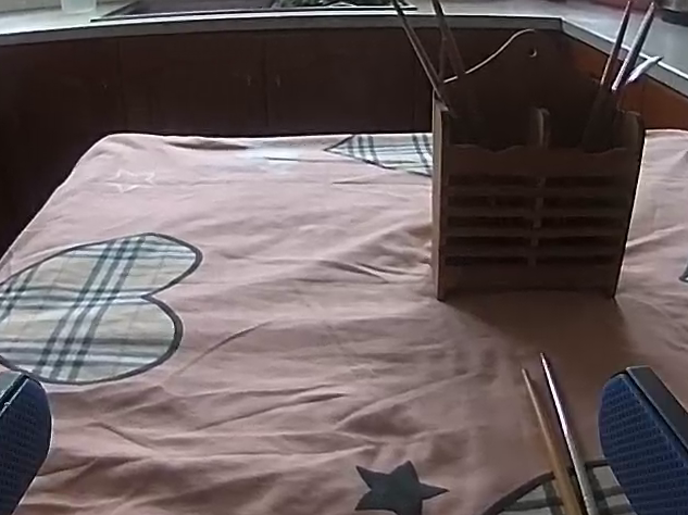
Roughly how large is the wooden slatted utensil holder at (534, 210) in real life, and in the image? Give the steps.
Actual span ≈ 18.7 cm
Edges: (536, 32), (540, 289)
Span in the image = √((540 - 536)² + (289 - 32)²) = 257 px
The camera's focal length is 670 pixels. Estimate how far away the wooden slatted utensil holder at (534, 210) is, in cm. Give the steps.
Distance = focal length · actual span / span in the image = 670 · 18.7 / 257 = 48.8 cm
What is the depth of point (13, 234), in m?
1.68
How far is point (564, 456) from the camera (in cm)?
30.9
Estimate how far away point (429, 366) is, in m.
0.40
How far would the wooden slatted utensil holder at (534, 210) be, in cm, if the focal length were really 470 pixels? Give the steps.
Distance = focal length · actual span / span in the image = 470 · 18.7 / 257 = 34.2 cm
